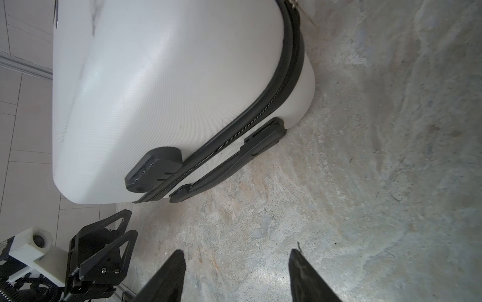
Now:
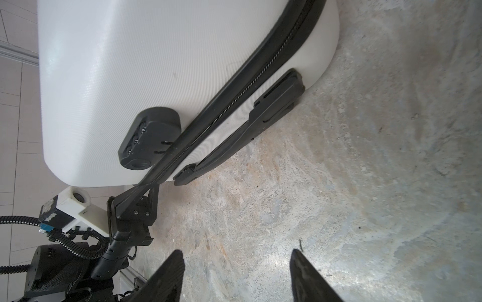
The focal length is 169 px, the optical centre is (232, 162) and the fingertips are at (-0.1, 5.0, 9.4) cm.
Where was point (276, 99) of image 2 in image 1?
[262, 139]
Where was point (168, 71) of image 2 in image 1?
[176, 124]
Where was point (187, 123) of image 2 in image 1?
[187, 155]
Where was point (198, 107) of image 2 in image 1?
[197, 145]
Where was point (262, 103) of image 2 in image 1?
[251, 141]
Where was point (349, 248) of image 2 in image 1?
[327, 262]
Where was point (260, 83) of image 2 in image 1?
[250, 128]
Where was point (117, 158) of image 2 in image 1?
[123, 183]
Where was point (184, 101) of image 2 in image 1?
[186, 142]
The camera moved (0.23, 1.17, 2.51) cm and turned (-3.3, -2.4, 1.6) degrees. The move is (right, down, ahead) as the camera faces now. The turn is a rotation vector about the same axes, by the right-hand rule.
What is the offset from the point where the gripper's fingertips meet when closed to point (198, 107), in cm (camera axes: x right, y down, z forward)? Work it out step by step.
Match in image 1: (197, 145)
Lens distortion: small, but non-square pixels can throw off triangulation
Depth: about 13.5 cm
Right of the camera: about -2.7 cm
Down from the camera: about -4.1 cm
From the fingertips = (right, down, depth) - fingertips = (-2.7, -4.1, 13.5) - (-0.1, 5.0, 9.4) = (-2.6, -9.1, 4.1) cm
Between the fingers? no
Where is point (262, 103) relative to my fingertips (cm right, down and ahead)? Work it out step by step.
Match in image 1: (251, 141)
Lens distortion: small, but non-square pixels can throw off triangulation
Depth: about 15.5 cm
Right of the camera: about 2.8 cm
Down from the camera: about -5.1 cm
From the fingertips = (right, down, depth) - fingertips = (2.8, -5.1, 15.5) - (-0.1, 5.0, 9.4) = (2.9, -10.1, 6.1) cm
Between the fingers? no
